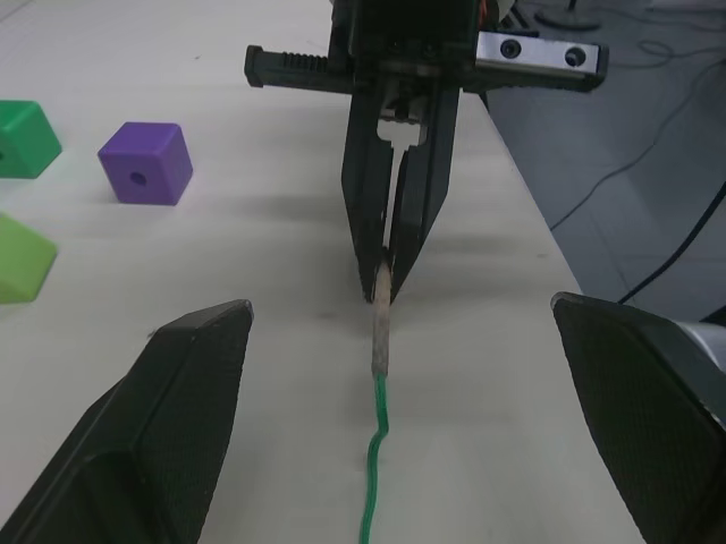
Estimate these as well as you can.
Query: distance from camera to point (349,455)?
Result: I'd estimate 132 mm.
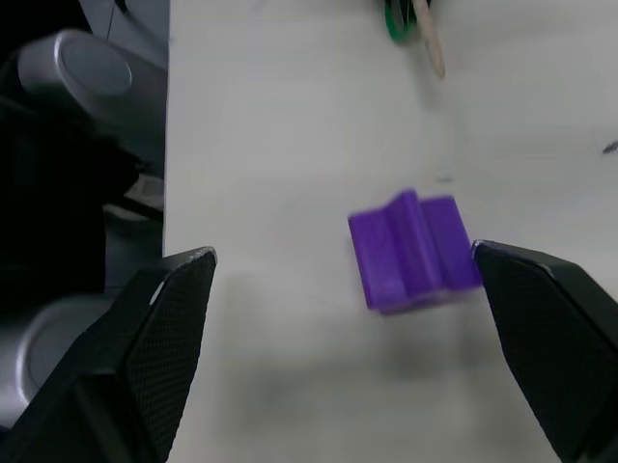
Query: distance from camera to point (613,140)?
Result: I'd estimate 132 mm.
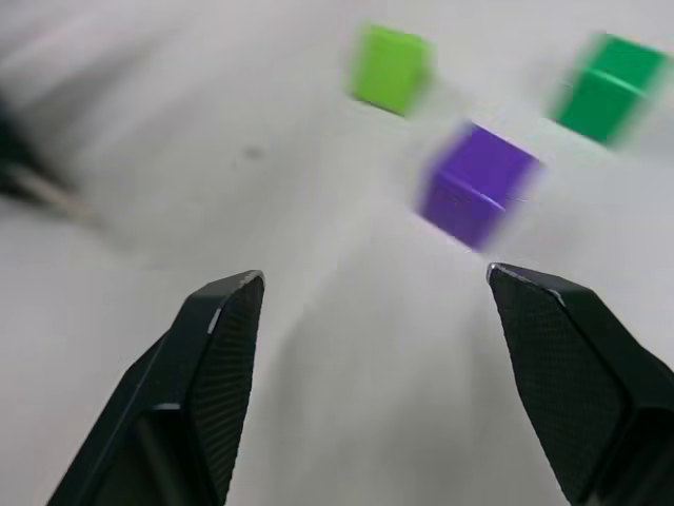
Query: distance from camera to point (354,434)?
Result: I'd estimate 118 mm.
